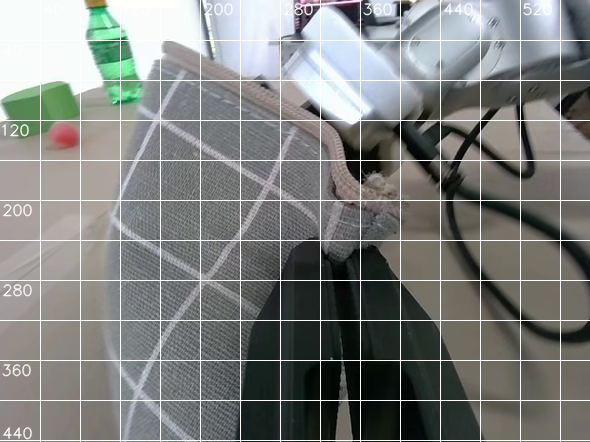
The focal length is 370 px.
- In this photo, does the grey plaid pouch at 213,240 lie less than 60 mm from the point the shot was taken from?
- Nope
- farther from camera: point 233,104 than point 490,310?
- Nope
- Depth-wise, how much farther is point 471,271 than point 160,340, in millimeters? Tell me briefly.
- Approximately 95 mm.
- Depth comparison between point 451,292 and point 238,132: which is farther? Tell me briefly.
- That would be point 451,292.
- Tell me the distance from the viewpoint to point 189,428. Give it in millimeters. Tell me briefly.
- I'd estimate 91 mm.
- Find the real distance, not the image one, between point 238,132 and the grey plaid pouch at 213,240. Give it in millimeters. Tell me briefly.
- It comes to 34 mm.
